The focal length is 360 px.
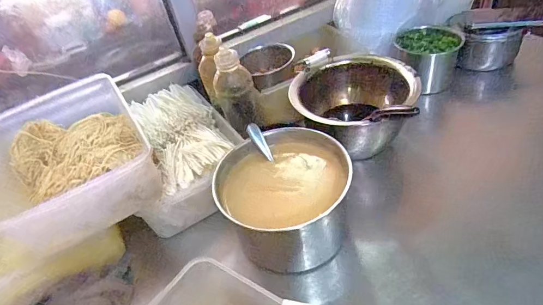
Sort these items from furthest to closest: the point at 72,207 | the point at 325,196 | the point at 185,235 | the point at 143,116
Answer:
the point at 143,116 → the point at 185,235 → the point at 325,196 → the point at 72,207

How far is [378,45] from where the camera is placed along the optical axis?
0.822 m

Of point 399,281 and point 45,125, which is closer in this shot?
point 399,281

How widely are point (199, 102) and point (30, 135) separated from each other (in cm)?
30.1

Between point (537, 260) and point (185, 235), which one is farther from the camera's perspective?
point (185, 235)

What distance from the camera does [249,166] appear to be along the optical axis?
57.2 cm

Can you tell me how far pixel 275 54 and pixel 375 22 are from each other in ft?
0.768

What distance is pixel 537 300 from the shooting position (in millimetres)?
466

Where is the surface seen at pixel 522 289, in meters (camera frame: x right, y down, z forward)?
(0.330, 0.180, 0.480)

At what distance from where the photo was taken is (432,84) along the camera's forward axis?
0.800 m

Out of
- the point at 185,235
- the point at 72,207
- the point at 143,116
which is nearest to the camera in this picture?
the point at 72,207

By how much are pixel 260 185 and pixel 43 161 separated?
1.214 ft

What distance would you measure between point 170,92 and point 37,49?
0.927m

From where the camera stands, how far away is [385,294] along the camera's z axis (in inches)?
19.17

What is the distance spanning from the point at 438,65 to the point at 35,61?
1.372 m

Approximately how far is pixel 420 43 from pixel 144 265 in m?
0.685

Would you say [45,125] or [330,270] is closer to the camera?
[330,270]

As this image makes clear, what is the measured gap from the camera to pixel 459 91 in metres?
0.859

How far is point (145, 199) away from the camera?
0.534 meters

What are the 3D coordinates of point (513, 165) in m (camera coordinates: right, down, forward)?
(0.422, 0.022, 0.636)

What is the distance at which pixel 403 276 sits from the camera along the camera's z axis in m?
0.501

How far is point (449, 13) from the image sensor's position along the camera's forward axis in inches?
30.63

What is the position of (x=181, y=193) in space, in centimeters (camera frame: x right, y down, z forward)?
(-14.2, 6.4, 57.2)
